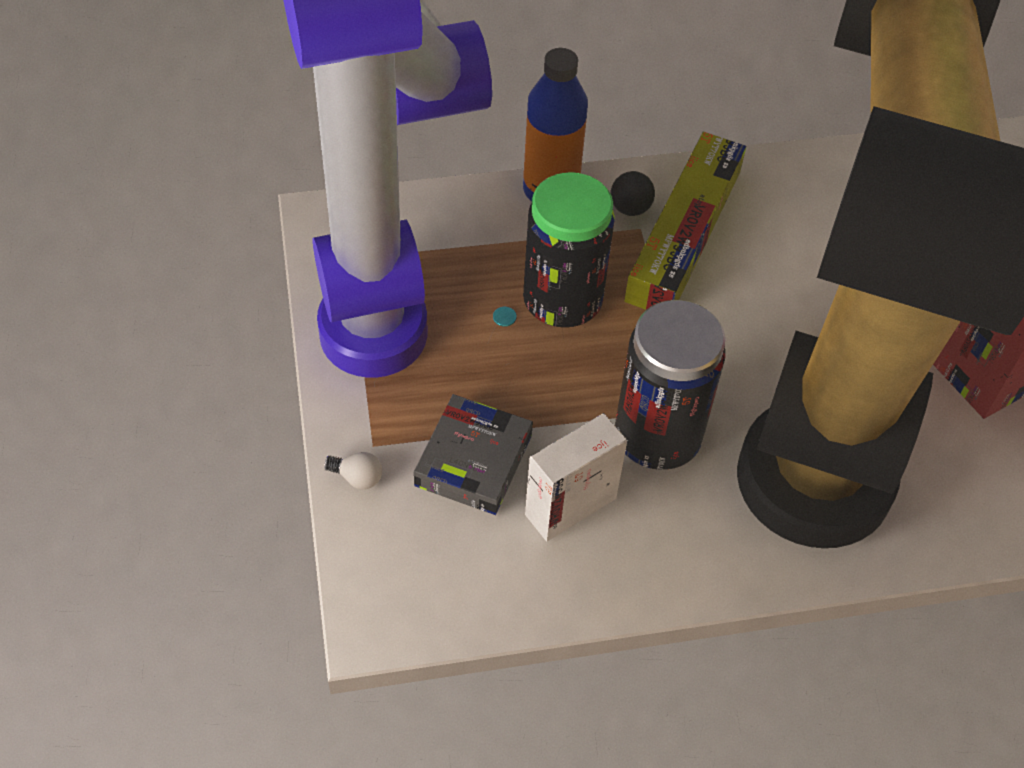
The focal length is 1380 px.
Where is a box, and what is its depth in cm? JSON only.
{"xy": [685, 222], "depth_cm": 128.5}
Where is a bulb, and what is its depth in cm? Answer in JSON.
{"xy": [356, 469], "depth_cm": 113.6}
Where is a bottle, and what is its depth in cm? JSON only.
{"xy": [555, 121], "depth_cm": 124.7}
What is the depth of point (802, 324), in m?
1.272
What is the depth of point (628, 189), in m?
1.307
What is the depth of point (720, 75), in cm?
240.7
